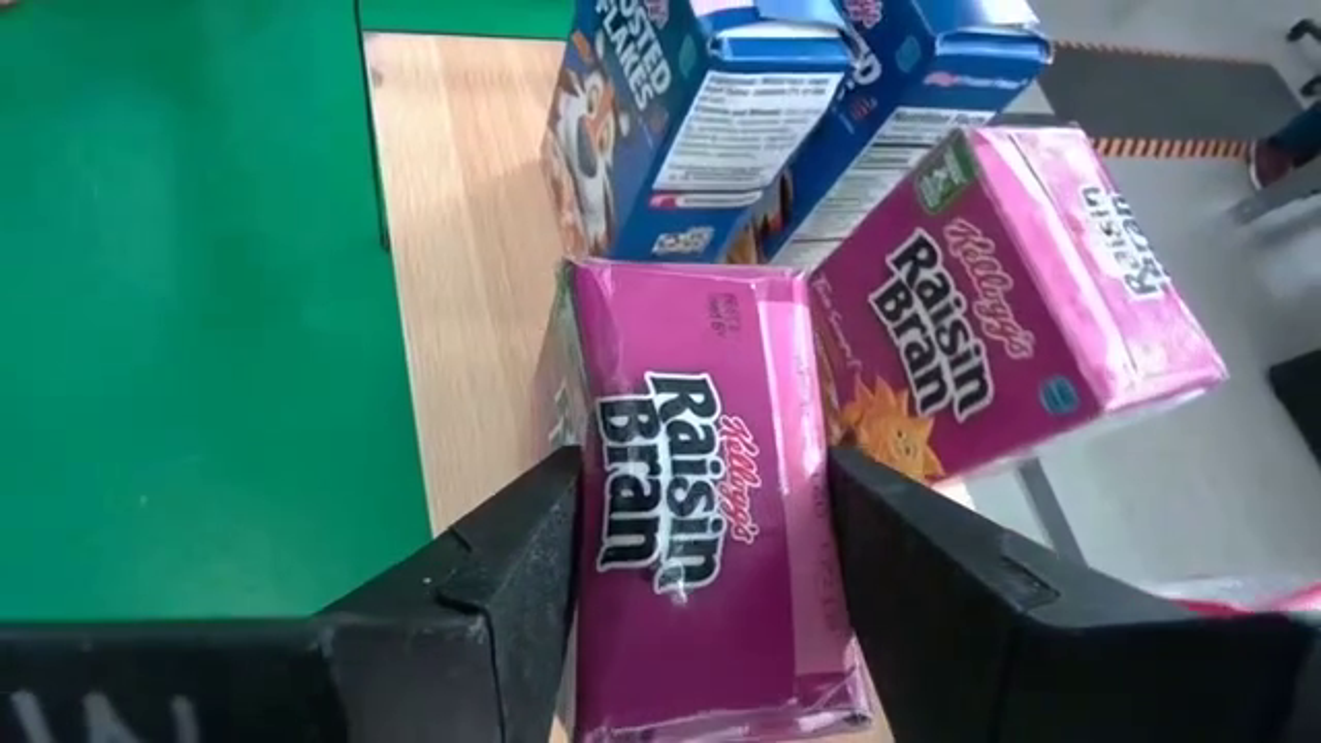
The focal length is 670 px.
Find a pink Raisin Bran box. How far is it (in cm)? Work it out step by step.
Pixel: (1006, 327)
Endpoints: (941, 147), (1041, 440)
Span in pixels = sqrt((1041 - 941)^2 + (440 - 147)^2) = 310 px
Physical span ≈ 7.0 cm
Distance from the camera = focal length * physical span / span in pixels = 670 * 7.0 / 310 = 15.1 cm
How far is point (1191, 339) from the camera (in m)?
0.144
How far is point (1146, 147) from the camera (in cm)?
212.4
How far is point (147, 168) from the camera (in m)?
0.366
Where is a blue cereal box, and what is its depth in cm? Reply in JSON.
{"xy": [698, 81], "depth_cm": 14.6}
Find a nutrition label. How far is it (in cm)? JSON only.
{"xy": [754, 112], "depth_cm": 15.7}
